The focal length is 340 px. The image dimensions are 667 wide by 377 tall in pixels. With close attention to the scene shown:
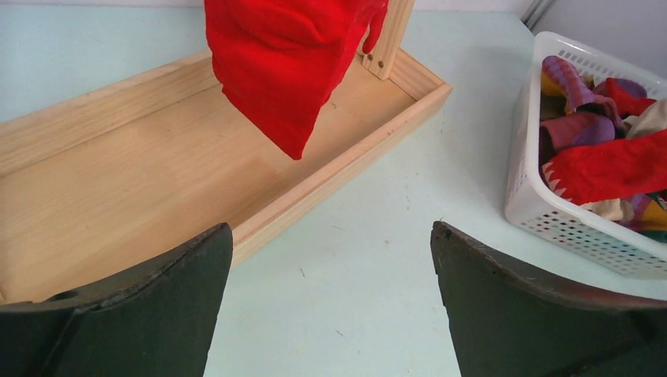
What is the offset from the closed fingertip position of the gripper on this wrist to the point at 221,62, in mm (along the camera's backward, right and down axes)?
(-55, -68, -95)

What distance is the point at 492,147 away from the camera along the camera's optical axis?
1.681 ft

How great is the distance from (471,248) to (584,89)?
1.311 ft

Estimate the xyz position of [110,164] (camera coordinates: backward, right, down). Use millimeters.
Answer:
(-364, -244, -27)

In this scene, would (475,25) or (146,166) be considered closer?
(146,166)

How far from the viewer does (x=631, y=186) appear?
13.68 inches

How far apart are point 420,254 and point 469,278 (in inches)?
11.54

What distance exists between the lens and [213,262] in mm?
125

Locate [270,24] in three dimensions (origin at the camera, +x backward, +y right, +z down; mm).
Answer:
(-172, -33, -84)

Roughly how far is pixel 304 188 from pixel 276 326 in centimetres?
13.5

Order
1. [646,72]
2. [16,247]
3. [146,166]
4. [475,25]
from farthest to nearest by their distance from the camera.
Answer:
[475,25]
[646,72]
[146,166]
[16,247]

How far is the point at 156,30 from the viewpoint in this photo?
19.43 inches

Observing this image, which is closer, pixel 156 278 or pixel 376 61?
pixel 156 278

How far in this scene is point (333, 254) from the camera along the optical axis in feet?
1.21

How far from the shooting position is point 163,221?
34.4cm

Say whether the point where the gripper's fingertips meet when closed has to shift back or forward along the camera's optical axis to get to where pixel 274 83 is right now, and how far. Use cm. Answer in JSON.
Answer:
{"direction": "forward", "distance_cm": 5.3}

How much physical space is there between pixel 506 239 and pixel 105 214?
0.46 metres

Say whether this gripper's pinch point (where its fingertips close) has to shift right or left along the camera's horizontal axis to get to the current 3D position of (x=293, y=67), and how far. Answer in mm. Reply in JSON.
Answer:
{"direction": "left", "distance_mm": 22}

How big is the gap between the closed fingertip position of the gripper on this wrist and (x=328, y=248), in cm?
22.7

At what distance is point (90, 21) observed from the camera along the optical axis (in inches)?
18.74

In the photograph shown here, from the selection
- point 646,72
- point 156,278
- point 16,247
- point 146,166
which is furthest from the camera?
point 646,72

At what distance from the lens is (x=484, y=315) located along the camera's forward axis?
96 mm

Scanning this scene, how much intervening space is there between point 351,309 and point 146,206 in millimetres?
236

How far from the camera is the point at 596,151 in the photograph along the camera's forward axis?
0.38 m

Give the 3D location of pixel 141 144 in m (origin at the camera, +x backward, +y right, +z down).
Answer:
(-0.385, -0.223, -0.052)

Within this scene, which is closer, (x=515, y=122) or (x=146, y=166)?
(x=146, y=166)

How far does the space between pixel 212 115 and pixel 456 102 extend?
0.38m
